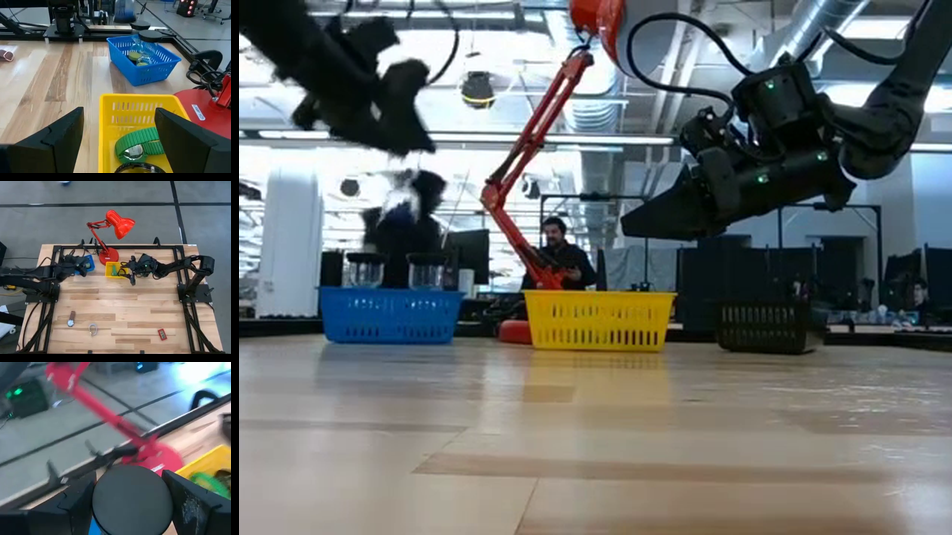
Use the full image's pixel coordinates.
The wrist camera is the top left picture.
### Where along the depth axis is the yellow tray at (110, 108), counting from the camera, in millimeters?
234 mm

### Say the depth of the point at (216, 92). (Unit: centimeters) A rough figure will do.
26 cm

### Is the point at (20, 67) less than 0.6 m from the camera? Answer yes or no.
Yes

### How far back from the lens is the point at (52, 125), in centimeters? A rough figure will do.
7 cm

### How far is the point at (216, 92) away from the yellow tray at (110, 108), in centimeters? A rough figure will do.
17 cm

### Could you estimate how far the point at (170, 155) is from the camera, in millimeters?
88 mm

